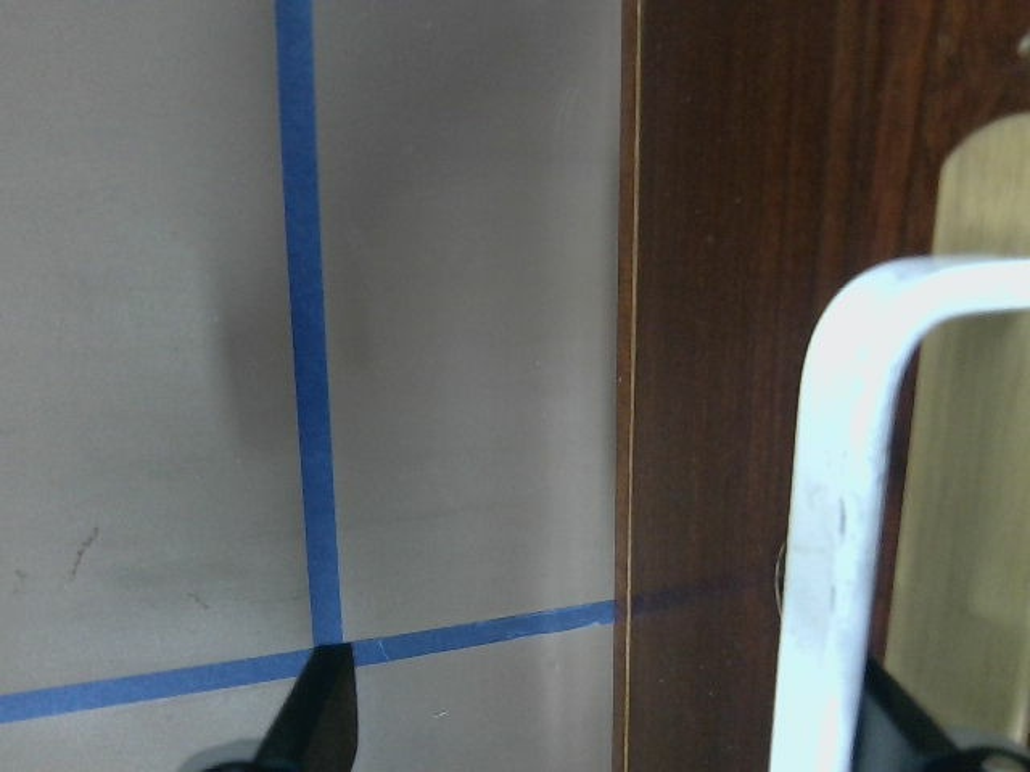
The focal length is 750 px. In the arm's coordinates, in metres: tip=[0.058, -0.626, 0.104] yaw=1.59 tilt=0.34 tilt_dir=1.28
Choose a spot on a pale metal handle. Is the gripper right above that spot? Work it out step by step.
Pale metal handle: pixel (837, 533)
Where the gripper would land: (455, 489)
Offset right in the picture ≈ 0.033 m
Offset up in the picture ≈ 0.037 m, after correcting for the viewing angle (in raw pixels, the point is below the landing spot)
Picture right, in the arm's axes = (cos(yaw), sin(yaw)) = (cos(1.59), sin(1.59)) = (-0.019, 1.000)
Picture up, in the arm's axes = (-sin(yaw), cos(yaw)) = (-1.000, -0.019)
Move = offset right · picture right + offset up · picture up = 0.033 · (-0.019, 1.000) + 0.037 · (-1.000, -0.019) = (-0.038, 0.032) m
New position = tip + move = (0.058, -0.626) + (-0.038, 0.032) = (0.020, -0.594) m
Distance to move = √((-0.038)² + 0.032²) = 0.050 m
Lined up (within 0.02 m)? 0.050 ≥ 0.02, so no
